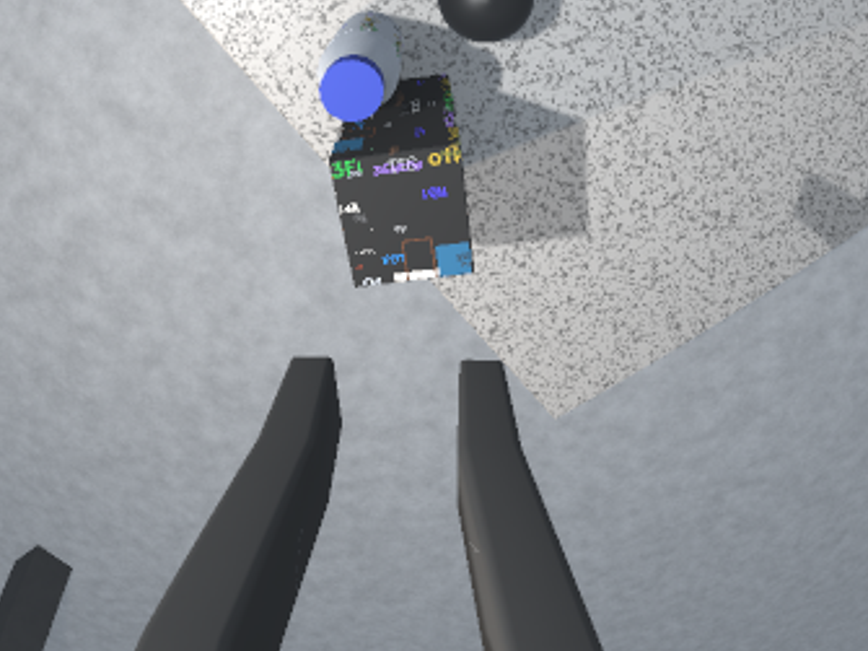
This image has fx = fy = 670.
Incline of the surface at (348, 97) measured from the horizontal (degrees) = 0
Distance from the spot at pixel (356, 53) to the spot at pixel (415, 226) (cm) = 9.0
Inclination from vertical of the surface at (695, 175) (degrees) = 90
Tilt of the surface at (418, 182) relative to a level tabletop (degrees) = 0
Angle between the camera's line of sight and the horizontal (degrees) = 55
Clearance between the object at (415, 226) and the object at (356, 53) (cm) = 0.5
